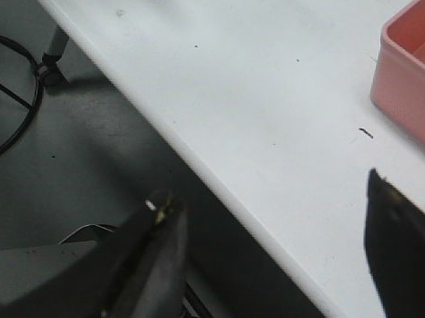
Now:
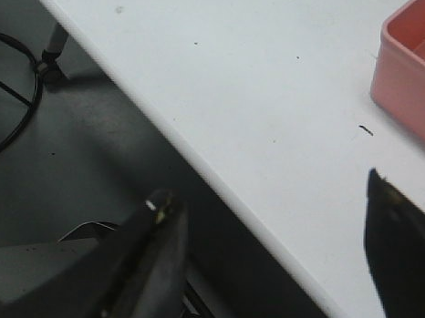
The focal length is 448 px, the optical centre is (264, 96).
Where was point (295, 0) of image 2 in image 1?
[295, 3]
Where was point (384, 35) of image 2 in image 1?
[384, 39]
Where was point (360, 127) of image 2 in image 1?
[360, 129]
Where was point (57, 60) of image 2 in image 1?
[57, 63]
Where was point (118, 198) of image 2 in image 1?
[118, 200]
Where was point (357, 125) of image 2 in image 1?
[357, 127]
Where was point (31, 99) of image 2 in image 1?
[31, 102]
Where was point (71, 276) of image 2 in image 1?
on the gripper
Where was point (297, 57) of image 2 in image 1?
[297, 60]
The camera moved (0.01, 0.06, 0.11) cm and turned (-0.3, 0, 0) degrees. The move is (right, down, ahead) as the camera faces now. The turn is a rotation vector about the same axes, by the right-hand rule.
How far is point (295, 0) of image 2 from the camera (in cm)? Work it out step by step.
Same point in image 1: (295, 3)
Lens distortion: small
Corrected for the turn = (295, 3) rotated by (0.3, 0, 0) degrees = (295, 1)
Parallax in y = 1 - 0 = 1 px, too small to triangulate
Depth ≈ 49.8 cm
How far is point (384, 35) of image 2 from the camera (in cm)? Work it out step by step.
Same point in image 1: (384, 39)
Lens distortion: small
Corrected for the turn = (384, 39) rotated by (0.3, 0, 0) degrees = (384, 37)
Parallax in y = 37 - 35 = 2 px, too small to triangulate
Depth ≈ 34.9 cm
